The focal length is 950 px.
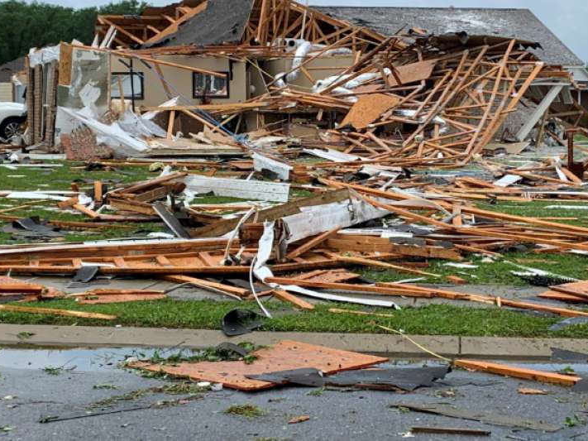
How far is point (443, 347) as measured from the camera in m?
6.54

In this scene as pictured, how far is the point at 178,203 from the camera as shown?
12347mm

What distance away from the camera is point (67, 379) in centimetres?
589

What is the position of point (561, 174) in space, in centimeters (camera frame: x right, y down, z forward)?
(513, -89, 1805)

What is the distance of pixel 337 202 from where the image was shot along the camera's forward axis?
34.2ft

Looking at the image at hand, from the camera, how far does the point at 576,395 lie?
5.52m

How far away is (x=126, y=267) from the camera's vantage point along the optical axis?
864cm

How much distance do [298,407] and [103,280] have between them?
3693 mm

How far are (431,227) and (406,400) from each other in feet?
18.1

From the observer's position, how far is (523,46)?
91.0ft

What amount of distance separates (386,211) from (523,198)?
487cm

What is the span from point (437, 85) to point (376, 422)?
73.9 feet

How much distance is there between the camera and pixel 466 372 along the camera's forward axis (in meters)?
6.06

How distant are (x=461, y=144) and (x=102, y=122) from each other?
919 cm

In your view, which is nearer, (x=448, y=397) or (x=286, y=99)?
(x=448, y=397)

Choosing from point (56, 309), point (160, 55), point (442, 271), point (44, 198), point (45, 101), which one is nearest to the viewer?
point (56, 309)

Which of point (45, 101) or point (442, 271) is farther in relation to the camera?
point (45, 101)

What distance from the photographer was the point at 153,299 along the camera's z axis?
307 inches

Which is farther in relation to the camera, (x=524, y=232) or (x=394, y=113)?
(x=394, y=113)

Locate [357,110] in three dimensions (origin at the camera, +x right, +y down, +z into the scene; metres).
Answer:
(1.78, -3.07, 26.48)

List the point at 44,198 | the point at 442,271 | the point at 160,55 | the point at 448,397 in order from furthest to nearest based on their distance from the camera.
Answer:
1. the point at 160,55
2. the point at 44,198
3. the point at 442,271
4. the point at 448,397

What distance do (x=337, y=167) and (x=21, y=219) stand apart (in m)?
9.12

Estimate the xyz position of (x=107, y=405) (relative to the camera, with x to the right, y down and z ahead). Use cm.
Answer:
(-103, 103, 529)
